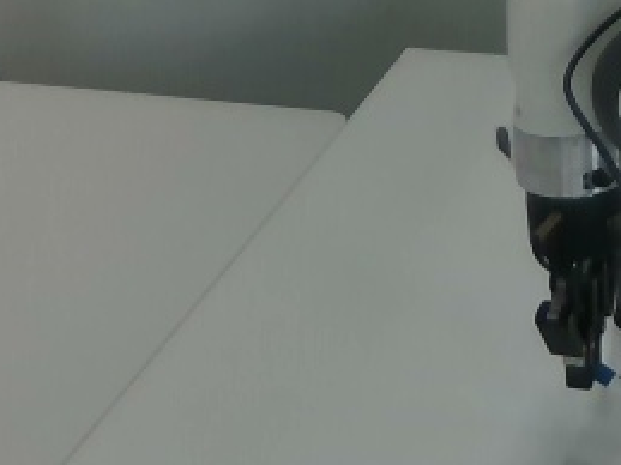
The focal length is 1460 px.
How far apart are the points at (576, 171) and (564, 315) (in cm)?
11.0
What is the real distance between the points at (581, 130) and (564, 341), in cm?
16.7
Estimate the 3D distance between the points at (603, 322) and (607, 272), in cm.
4.9
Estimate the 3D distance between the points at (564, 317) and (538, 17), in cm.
22.2
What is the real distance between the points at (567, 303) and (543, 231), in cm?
5.8
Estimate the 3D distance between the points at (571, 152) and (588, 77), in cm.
5.4
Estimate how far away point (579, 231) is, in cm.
108.2
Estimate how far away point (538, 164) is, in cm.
105.9
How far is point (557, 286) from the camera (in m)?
1.112
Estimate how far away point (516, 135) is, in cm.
106.9
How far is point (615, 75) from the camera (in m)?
0.925
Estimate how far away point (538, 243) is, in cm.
110.8
